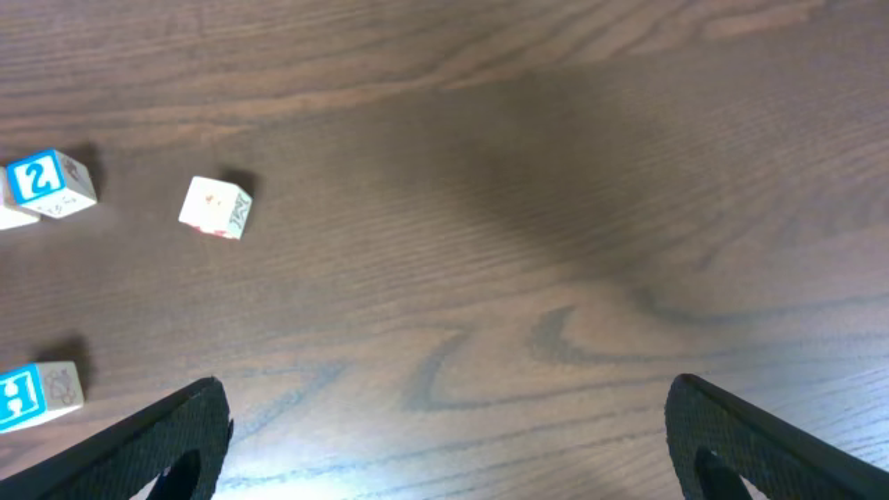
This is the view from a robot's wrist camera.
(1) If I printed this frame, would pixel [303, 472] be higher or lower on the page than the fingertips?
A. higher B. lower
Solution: B.
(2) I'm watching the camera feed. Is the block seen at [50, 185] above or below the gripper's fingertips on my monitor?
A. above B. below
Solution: A.
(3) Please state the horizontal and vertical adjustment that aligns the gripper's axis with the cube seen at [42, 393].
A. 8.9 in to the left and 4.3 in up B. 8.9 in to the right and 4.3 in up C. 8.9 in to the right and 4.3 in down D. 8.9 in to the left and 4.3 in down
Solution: D.
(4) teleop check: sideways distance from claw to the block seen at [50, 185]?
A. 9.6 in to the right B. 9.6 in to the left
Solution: B.
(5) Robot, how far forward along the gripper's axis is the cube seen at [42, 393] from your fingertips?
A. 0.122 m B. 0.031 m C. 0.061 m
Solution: A.
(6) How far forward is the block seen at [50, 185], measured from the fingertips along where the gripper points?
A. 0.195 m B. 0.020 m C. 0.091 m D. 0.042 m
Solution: A.
